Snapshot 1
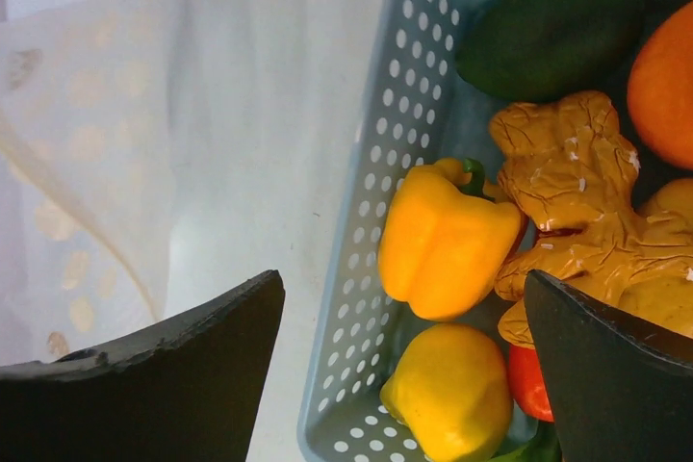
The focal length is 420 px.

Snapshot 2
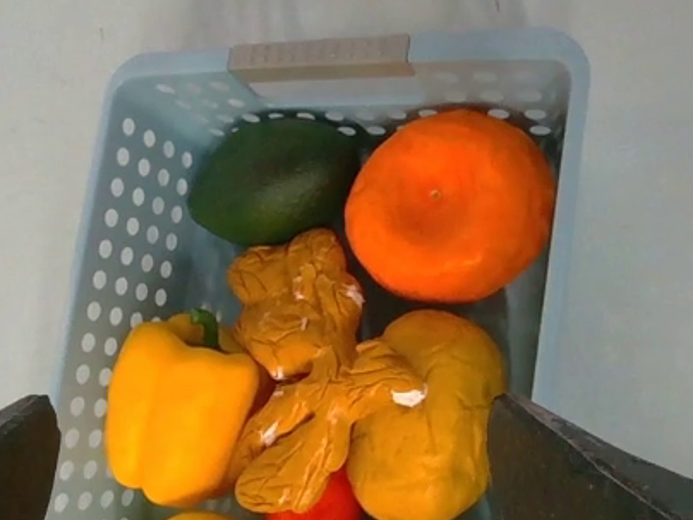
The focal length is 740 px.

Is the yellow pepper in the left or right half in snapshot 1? Right
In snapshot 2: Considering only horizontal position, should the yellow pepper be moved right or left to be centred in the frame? Right
